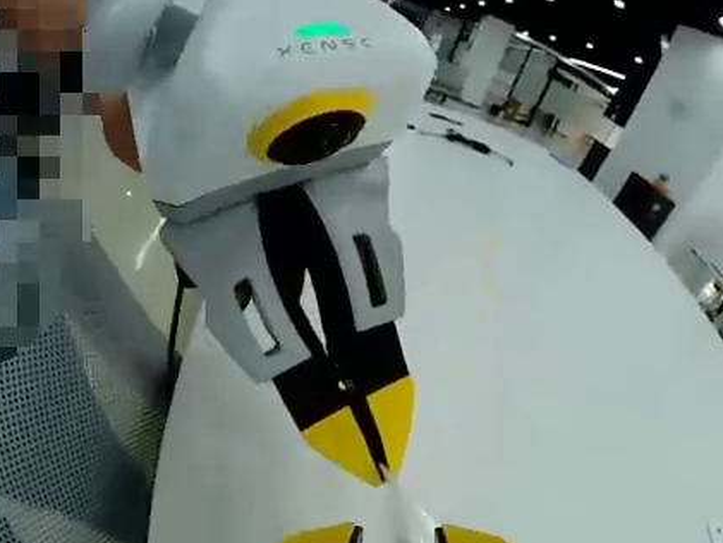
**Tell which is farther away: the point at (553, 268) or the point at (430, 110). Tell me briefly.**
the point at (430, 110)

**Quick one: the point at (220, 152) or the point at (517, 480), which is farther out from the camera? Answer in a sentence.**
It's the point at (517, 480).

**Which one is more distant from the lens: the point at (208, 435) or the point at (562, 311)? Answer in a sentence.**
That would be the point at (562, 311).

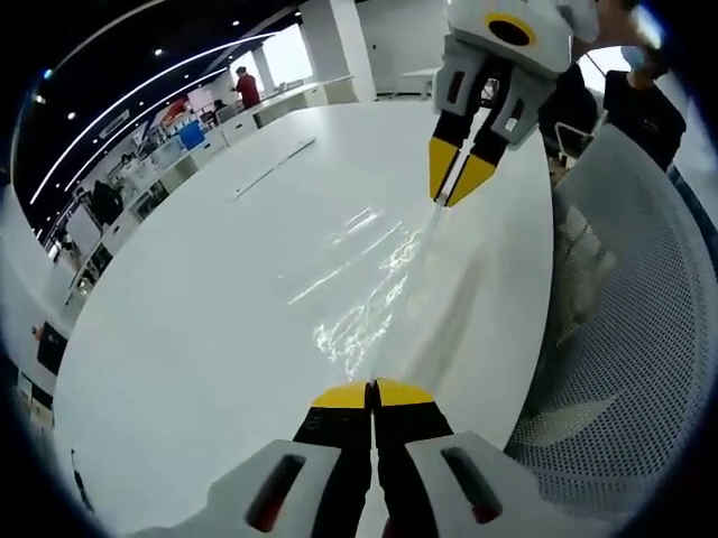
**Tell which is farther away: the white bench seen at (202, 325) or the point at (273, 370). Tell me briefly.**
the white bench seen at (202, 325)

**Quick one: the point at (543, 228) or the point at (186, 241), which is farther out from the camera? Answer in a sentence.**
It's the point at (186, 241).

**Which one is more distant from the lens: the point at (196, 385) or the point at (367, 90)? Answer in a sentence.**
That would be the point at (367, 90).

